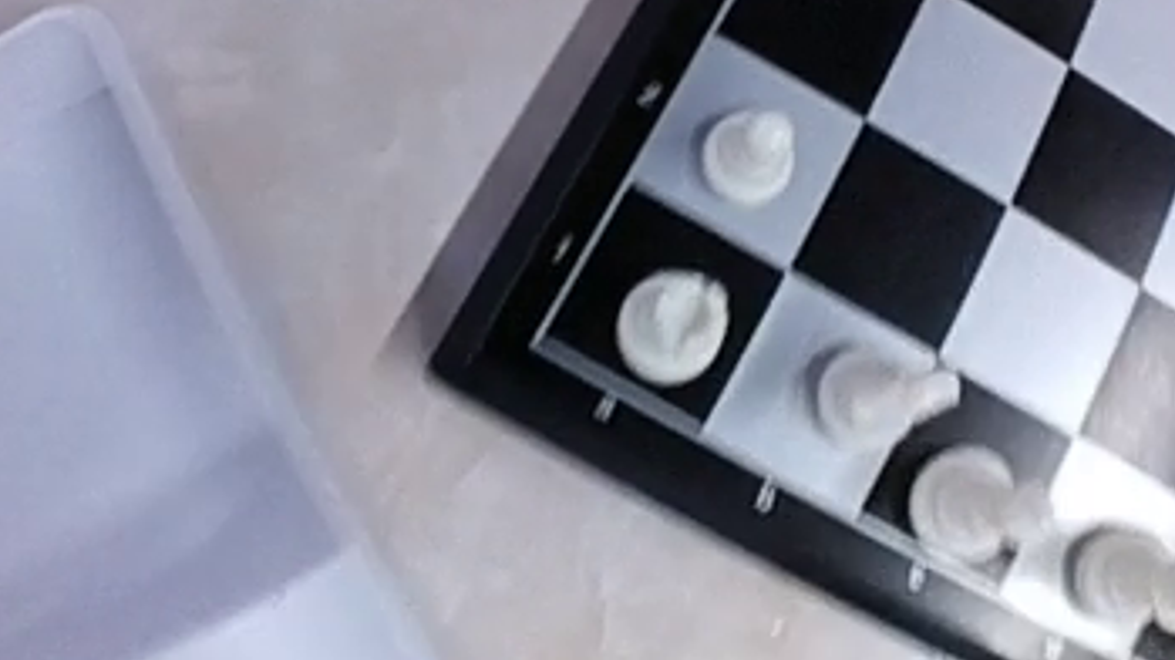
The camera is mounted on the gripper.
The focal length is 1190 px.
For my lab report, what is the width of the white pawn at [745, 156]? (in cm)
1.6 centimeters
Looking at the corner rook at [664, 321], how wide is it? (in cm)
1.9 centimeters
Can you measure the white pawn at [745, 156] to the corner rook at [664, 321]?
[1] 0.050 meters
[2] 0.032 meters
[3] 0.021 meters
2
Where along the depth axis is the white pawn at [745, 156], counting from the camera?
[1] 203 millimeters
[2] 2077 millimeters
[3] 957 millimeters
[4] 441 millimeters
1
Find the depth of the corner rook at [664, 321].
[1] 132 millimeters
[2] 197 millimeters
2
